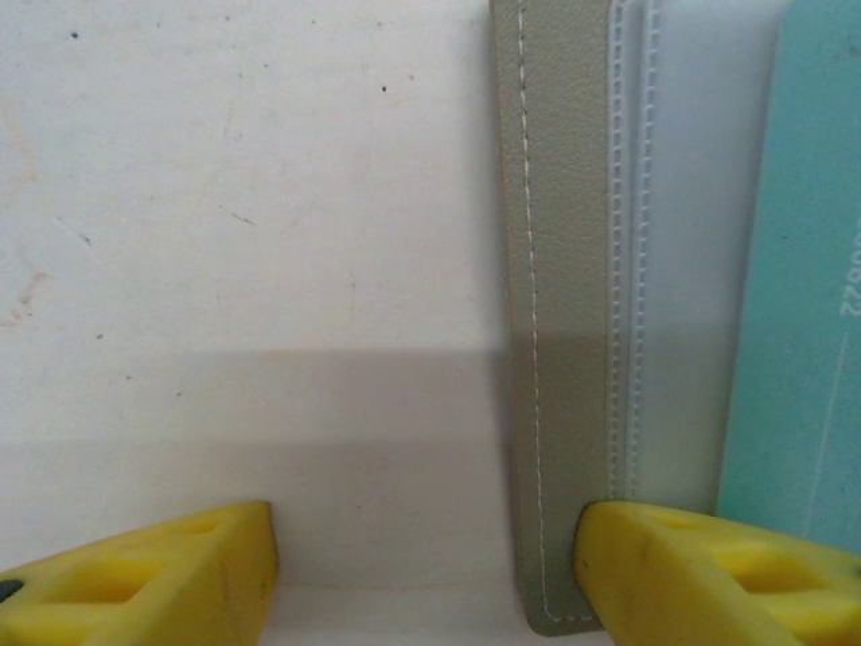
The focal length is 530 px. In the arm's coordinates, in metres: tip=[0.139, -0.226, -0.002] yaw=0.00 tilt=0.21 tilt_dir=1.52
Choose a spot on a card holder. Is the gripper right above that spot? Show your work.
Card holder: at (558, 269)
Spot straight below the gripper: (440, 519)
Gap right in the image ≈ 0.016 m
Gap up in the image ≈ 0.046 m
Image right, in the arm's axes = (cos(yaw), sin(yaw)) = (cos(0.00), sin(0.00)) = (1.000, 0.000)
Image up, in the arm's axes = (-sin(yaw), cos(yaw)) = (0.000, 1.000)
Move = gap right * image right + gap up * image up = 0.016 * (1.000, 0.000) + 0.046 * (0.000, 1.000) = (0.016, 0.046) m
Target = tip + move = (0.139, -0.226) + (0.016, 0.046) = (0.155, -0.180) m
Distance to move = sqrt(0.016^2 + 0.046^2) = 0.049 m
Lined up (within 0.02 m)? 0.049 >= 0.02, so no
